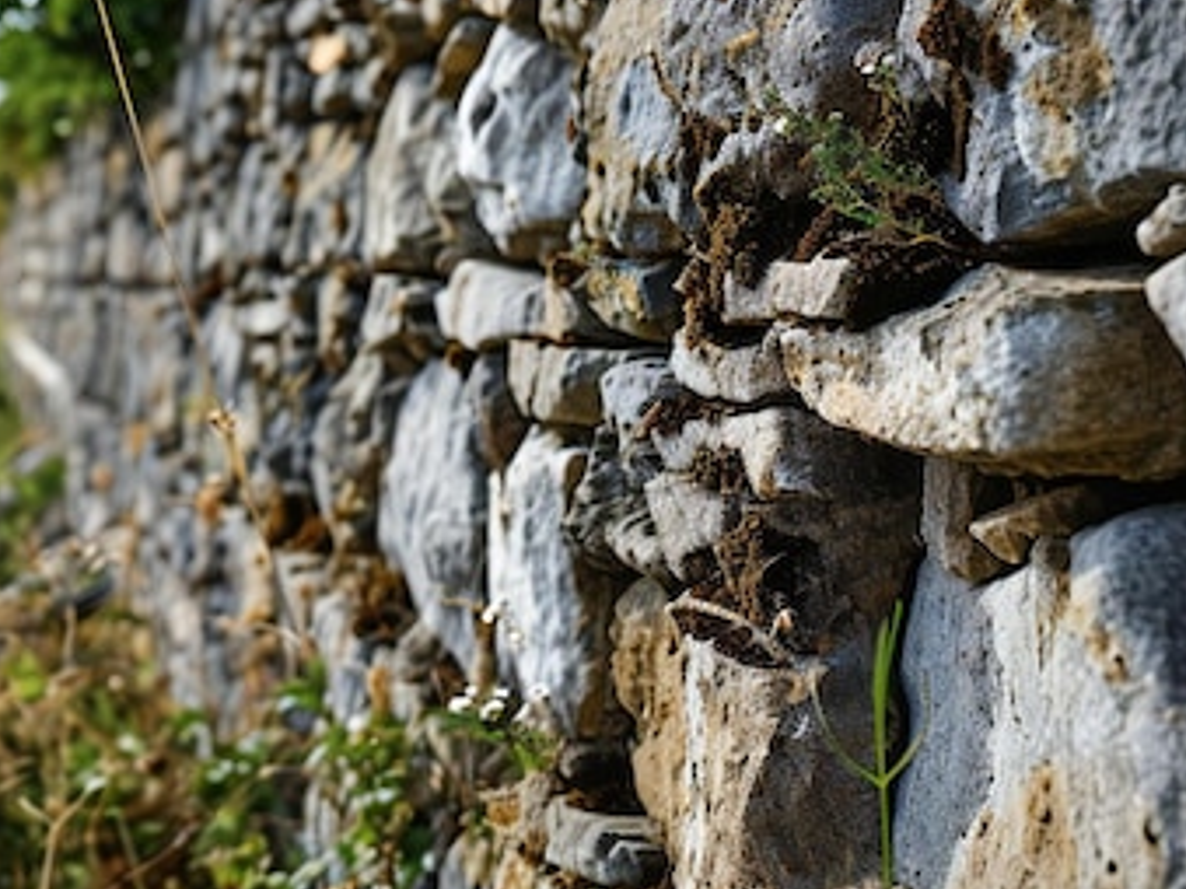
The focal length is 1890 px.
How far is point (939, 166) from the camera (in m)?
0.978
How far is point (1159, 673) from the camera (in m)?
0.785
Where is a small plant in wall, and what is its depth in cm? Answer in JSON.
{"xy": [869, 162], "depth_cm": 97.1}
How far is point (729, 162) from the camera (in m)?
1.122
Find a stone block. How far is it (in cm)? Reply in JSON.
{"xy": [1016, 379], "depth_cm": 84.5}
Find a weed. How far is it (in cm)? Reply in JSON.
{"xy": [879, 740], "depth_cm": 99.8}
